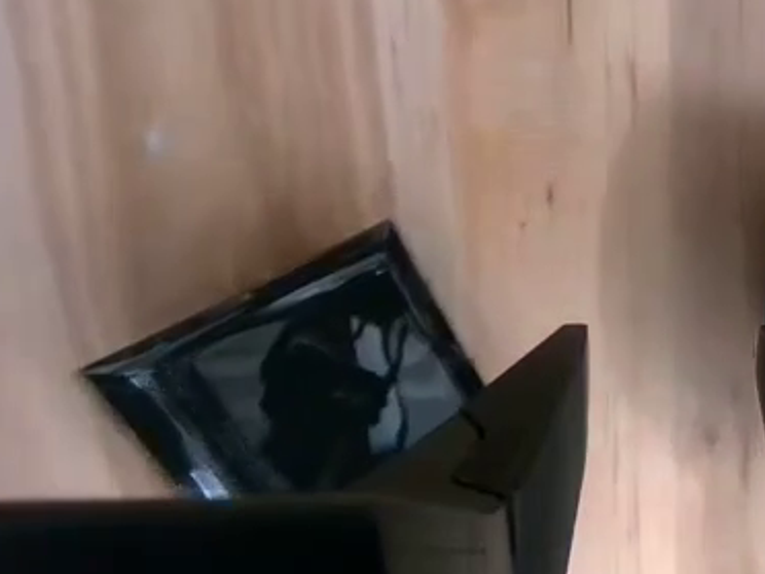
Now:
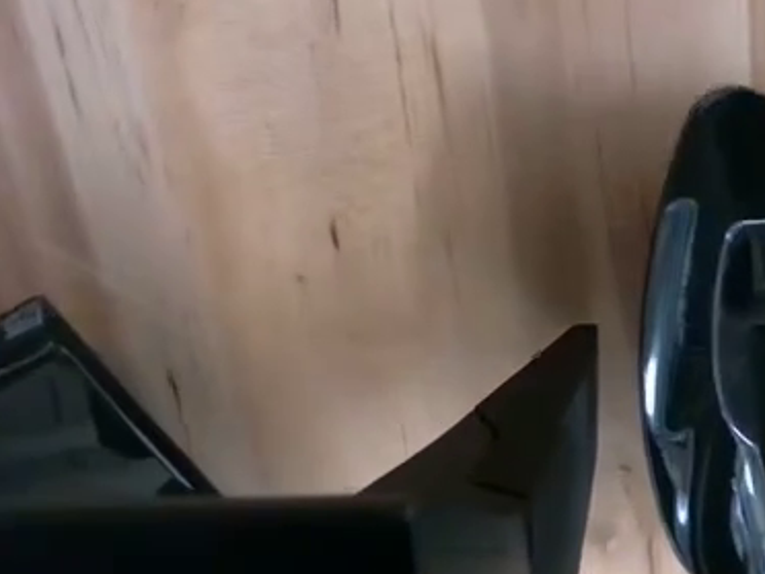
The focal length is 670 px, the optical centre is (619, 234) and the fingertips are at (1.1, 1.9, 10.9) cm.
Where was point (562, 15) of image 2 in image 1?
[724, 47]
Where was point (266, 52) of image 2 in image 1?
[522, 62]
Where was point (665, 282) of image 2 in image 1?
out of view
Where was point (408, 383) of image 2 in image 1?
[587, 305]
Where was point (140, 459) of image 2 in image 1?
[418, 334]
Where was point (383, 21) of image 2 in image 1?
[600, 44]
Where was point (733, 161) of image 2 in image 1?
out of view
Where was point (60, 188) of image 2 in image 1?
[382, 152]
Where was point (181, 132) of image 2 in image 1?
[460, 117]
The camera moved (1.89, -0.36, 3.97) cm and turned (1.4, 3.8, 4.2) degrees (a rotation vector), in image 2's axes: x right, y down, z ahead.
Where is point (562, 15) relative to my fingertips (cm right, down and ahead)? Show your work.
In image 1: (724, 47)
Lens distortion: small
Without the rotation = (724, 47) rotated by (-1.4, -3.8, -4.2) degrees = (665, 60)
Shift in x = 665 - 562 = 103 px
Pixels from centre = 665 - 619 = 46 px
Depth = (focal length * move right - pixels from centre * move ahead) / shift = (670 * 1.89 - 46 * 3.97) / 103 = (1266.3 - 182.62) / 103 = 1083.68 / 103 = 10.5 cm
Right of the camera = (x - centre x) * depth / focal length = (562 - 619) * 10.5 / 670 = -0.9 cm
Down from the camera = (y - centre y) * depth / focal length = (15 - 234) * 10.5 / 670 = -3.4 cm
Offset = (right, down, depth) - fingertips = (-0.9, -3.4, 10.5) - (1.1, 1.9, 10.9) = (-2.0, -5.3, -0.4) cm
Would the fingertips close on that exact spot? no
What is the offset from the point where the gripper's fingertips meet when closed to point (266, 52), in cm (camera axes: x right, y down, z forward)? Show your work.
In image 1: (522, 62)
Lens distortion: small
Without the rotation = (522, 62) rotated by (-1.4, -3.8, -4.2) degrees = (465, 87)
Shift in x = 465 - 266 = 199 px
Pixels from centre = 465 - 619 = -154 px
Depth = (focal length * move right - pixels from centre * move ahead) / shift = (670 * 1.89 - (-154) * 3.97) / 199 = (1266.3 - (-611.38)) / 199 = 1877.68 / 199 = 9.4 cm
Right of the camera = (x - centre x) * depth / focal length = (266 - 619) * 9.4 / 670 = -5.0 cm
Down from the camera = (y - centre y) * depth / focal length = (52 - 234) * 9.4 / 670 = -2.6 cm
Offset = (right, down, depth) - fingertips = (-5.0, -2.6, 9.4) - (1.1, 1.9, 10.9) = (-6.1, -4.5, -1.5) cm
Would the fingertips close on that exact spot? no
